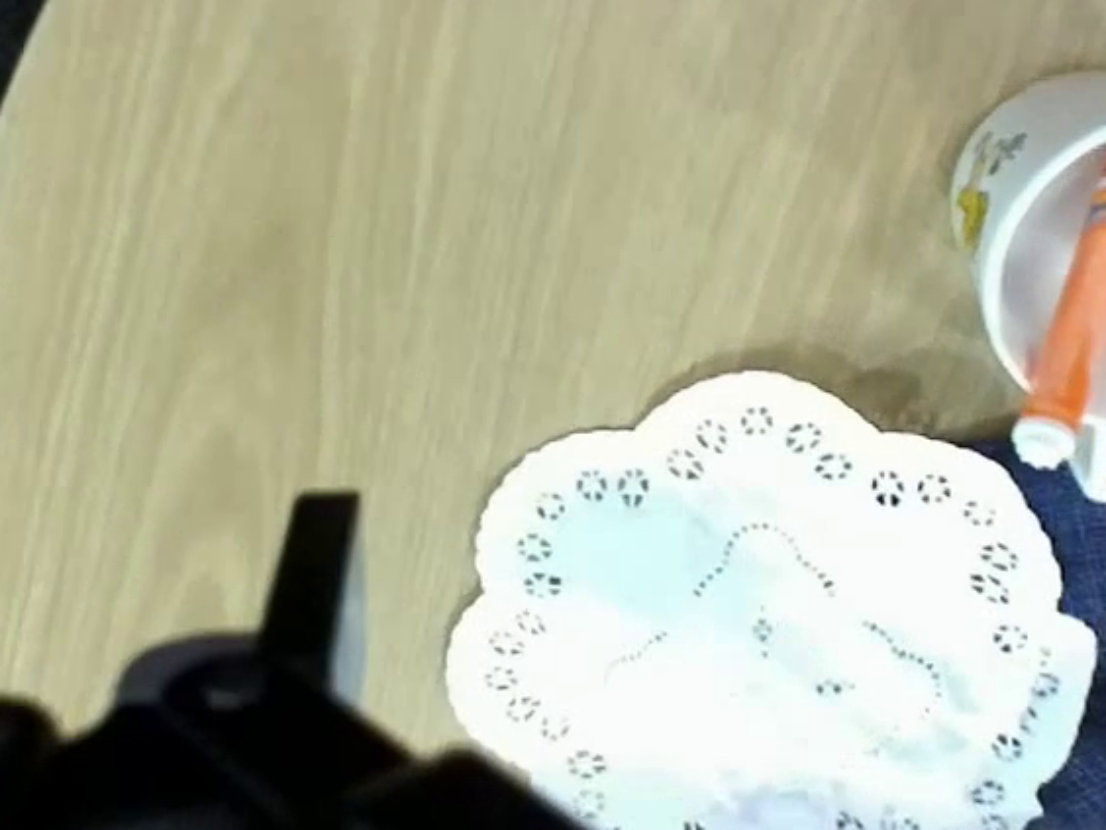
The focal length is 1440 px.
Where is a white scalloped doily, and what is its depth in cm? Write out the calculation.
Position in the image: (771, 658)
Opposite edges: (480, 524), (1059, 762)
Apparent span = √((1059 − 480)² + (762 − 524)²) = 626 px
Actual span ≈ 22.8 cm
Depth = focal length × actual span ÷ apparent span = 1440 × 22.8 ÷ 626 = 52.4 cm
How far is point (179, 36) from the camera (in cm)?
47.6
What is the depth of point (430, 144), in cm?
48.5
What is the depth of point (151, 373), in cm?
52.7
